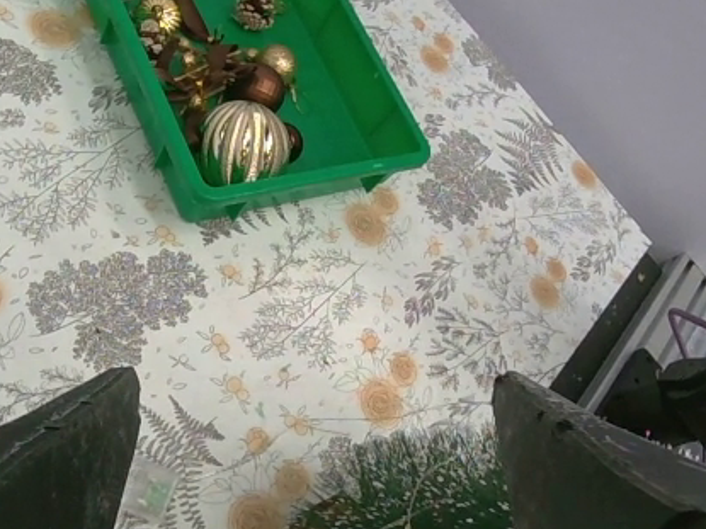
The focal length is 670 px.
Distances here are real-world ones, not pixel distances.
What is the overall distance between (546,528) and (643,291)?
78.7cm

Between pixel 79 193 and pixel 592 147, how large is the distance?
0.668m

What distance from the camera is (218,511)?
0.439m

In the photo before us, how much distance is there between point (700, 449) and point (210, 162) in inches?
22.12

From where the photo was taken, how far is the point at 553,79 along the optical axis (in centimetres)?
88.7

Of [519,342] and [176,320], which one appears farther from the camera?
[519,342]

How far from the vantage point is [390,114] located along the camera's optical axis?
0.639 metres

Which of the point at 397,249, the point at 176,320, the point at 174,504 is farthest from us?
the point at 397,249

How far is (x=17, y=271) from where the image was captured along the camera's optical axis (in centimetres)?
44.3

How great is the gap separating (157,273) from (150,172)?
0.090 m

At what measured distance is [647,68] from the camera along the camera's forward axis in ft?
2.673

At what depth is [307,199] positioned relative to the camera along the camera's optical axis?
23.77 inches

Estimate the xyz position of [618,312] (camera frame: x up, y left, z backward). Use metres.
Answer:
(-0.056, -0.305, -0.776)

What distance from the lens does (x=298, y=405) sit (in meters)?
0.505

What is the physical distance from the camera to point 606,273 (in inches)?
30.96

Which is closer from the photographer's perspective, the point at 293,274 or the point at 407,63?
the point at 293,274

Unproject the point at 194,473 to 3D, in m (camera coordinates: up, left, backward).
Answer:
(-0.143, 0.108, -0.442)

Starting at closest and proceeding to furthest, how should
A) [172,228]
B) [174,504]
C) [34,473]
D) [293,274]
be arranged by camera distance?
[34,473]
[174,504]
[172,228]
[293,274]

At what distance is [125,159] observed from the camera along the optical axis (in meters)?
0.526

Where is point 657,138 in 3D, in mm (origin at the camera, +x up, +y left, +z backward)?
(155, -376, -845)

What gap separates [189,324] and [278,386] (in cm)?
8.3

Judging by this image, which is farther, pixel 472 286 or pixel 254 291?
pixel 472 286

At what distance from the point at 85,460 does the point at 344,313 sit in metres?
0.459
